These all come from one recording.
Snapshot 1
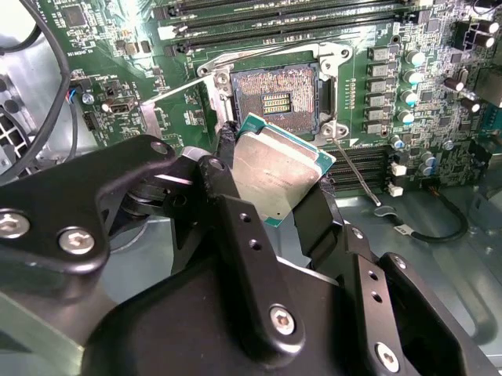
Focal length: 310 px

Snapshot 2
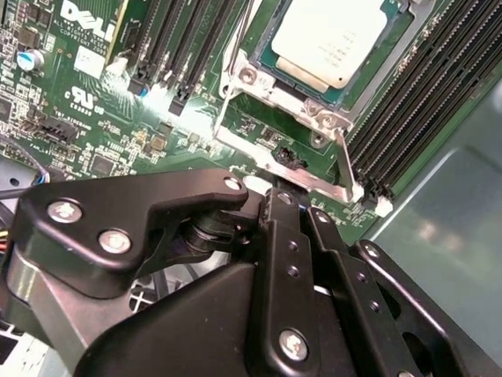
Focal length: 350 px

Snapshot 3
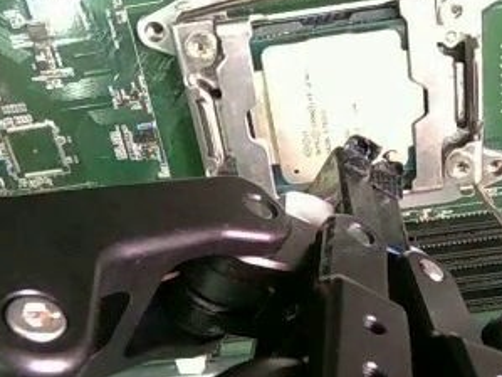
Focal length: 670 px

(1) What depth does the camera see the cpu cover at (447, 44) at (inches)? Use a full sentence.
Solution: Seen from the camera, the cpu cover at (447, 44) lies at a depth of 7.2 inches.
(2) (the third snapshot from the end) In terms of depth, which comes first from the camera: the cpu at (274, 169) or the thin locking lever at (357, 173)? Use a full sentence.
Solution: Depth-wise, of the cpu at (274, 169) and the thin locking lever at (357, 173), the nearer is the cpu.
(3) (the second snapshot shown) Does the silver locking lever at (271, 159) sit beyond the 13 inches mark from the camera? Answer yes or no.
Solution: no
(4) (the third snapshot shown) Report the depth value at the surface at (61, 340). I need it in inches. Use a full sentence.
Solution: The range from the camera to the surface at (61, 340) is 2.8 inches.
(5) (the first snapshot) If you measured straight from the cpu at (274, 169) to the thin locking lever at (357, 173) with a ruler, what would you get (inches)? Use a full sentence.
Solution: Measured point to point, the cpu at (274, 169) and the thin locking lever at (357, 173) are 3.4 inches apart.
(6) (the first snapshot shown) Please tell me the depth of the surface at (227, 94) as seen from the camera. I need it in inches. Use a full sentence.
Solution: The camera sees the surface at (227, 94) at a depth of 8.4 inches.
